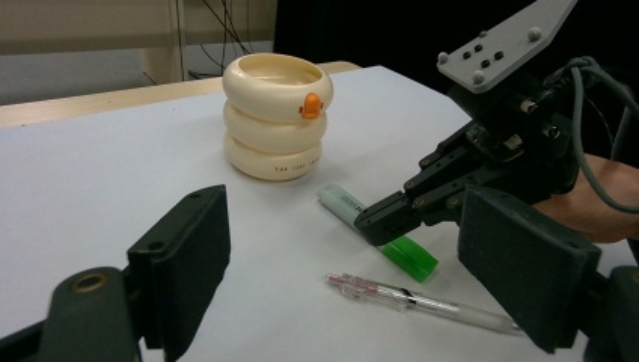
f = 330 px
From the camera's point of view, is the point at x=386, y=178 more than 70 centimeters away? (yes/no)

no

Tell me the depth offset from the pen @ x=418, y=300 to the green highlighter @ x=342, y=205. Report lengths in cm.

5.9

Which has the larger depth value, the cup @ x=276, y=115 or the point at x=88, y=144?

point at x=88, y=144

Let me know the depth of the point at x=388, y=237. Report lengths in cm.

22.7

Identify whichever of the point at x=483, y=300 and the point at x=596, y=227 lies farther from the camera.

point at x=483, y=300

